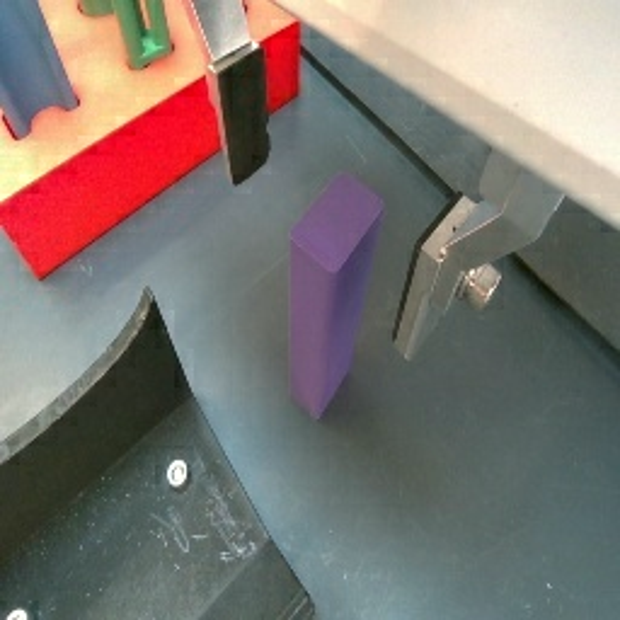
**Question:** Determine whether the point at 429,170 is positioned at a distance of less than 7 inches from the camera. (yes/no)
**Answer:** no

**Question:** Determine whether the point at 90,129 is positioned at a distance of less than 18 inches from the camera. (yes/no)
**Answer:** yes

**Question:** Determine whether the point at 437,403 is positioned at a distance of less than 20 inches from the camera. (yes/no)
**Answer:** yes

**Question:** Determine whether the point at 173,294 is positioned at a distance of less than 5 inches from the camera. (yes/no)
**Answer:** no

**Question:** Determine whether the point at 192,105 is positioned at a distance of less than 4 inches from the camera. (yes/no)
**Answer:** no

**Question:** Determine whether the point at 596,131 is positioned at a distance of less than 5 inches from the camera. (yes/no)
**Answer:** yes

